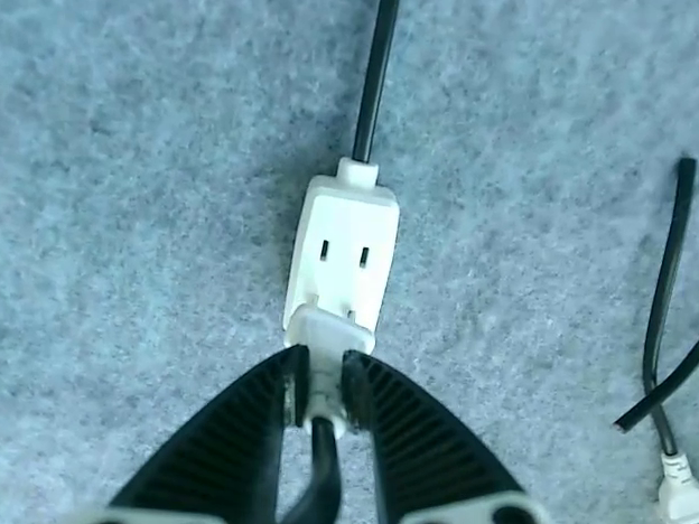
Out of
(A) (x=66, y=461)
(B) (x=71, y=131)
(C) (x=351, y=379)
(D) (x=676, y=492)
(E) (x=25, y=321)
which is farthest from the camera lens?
(D) (x=676, y=492)

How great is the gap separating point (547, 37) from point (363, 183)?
2.73 inches

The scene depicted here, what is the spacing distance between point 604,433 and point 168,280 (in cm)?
18.9

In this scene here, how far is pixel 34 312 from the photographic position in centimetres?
16.6

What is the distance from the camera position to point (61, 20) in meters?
0.134

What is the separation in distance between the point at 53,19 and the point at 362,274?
107mm

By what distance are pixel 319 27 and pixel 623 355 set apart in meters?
0.167

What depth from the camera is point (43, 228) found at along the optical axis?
156mm

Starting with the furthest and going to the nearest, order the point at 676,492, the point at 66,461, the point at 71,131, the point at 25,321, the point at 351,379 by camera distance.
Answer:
the point at 676,492 → the point at 66,461 → the point at 25,321 → the point at 71,131 → the point at 351,379

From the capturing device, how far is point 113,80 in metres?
0.141

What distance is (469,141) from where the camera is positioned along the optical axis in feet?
0.521

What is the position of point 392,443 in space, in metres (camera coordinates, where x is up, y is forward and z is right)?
(-0.034, 0.095, 0.008)

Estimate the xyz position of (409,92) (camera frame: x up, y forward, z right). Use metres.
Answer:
(0.051, 0.151, 0.018)

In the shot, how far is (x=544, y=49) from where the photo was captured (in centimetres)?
15.0

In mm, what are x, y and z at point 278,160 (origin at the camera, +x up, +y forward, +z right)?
(31, 155, -22)

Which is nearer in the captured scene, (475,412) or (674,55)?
(674,55)

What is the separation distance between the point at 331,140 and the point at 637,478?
0.210m

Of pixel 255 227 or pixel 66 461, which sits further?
pixel 66 461

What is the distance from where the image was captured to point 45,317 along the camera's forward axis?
16.7cm

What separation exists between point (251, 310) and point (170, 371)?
3.7 centimetres

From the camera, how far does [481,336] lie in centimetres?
18.9

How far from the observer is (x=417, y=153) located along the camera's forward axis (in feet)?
0.521

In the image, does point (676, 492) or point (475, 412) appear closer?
point (475, 412)
